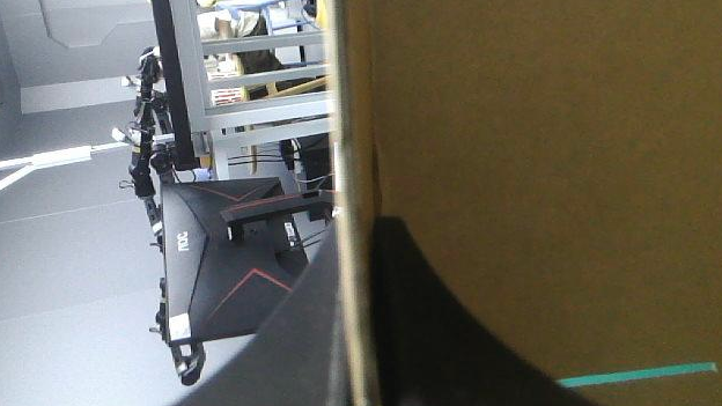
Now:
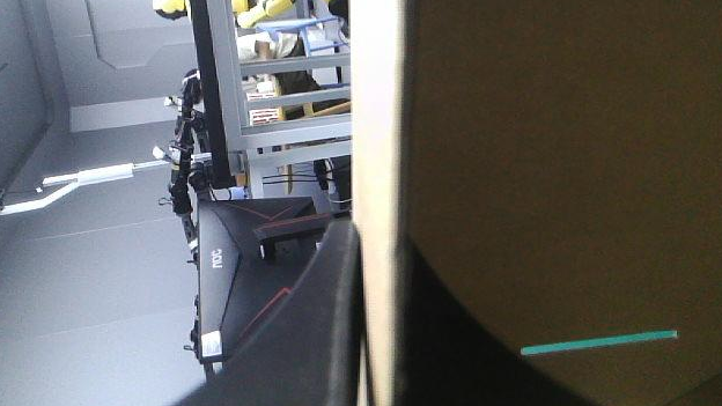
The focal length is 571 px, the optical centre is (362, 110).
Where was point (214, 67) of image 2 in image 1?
[175, 46]
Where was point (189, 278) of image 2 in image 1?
[152, 260]
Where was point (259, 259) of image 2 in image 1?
[227, 241]
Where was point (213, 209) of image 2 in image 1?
[177, 192]
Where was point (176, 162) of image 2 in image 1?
[137, 144]
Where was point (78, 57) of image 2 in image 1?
[27, 36]
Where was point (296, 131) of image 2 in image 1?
[261, 111]
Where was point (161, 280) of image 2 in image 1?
[123, 264]
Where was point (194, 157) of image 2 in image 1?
[156, 139]
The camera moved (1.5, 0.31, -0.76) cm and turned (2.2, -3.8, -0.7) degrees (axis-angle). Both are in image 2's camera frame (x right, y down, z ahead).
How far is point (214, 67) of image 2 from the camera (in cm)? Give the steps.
In image 1: (175, 46)
Lens distortion: small
Corrected for the turn = (175, 46) rotated by (-2.2, 3.8, 0.7) degrees = (217, 67)
Parallax in x = 217 - 214 = 3 px, too small to triangulate
Estimated depth ~ 176.3 cm
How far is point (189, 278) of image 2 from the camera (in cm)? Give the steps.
In image 1: (152, 260)
Lens distortion: small
Corrected for the turn = (152, 260) rotated by (-2.2, 3.8, 0.7) degrees = (190, 278)
Parallax in x = 190 - 189 = 1 px, too small to triangulate
Estimated depth ~ 393.3 cm
